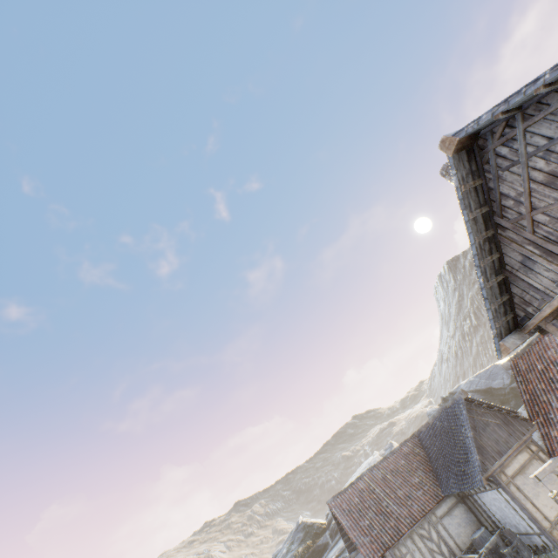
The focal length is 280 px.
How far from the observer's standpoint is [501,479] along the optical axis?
12609mm

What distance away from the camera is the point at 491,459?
1314cm

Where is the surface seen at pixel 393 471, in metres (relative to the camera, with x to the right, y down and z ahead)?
(7.38, 12.37, 17.95)

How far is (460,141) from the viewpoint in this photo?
16.7 ft

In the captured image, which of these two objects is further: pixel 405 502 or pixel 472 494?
pixel 405 502

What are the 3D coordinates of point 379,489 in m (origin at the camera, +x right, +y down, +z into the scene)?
(6.19, 12.94, 17.14)

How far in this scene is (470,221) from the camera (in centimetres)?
548

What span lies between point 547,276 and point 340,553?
31262 millimetres

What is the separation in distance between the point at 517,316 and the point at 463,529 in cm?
1559

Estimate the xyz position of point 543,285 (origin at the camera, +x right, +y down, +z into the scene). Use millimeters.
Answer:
(5068, 125, 5344)

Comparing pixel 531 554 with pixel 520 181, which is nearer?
pixel 520 181

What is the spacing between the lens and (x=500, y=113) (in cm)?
439

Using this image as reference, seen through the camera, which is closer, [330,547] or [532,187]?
[532,187]

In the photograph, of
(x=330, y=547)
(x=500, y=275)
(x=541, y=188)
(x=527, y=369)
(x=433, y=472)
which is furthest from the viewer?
(x=330, y=547)

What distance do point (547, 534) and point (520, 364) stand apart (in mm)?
6865

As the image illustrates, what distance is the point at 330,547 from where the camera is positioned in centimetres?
2916

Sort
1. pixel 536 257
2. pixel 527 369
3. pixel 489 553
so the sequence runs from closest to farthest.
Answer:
pixel 536 257 → pixel 527 369 → pixel 489 553

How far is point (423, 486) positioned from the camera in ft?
53.5

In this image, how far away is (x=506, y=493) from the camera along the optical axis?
1235 centimetres

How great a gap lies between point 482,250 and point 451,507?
55.4 feet

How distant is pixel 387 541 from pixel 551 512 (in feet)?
24.3

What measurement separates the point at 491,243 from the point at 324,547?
123 ft
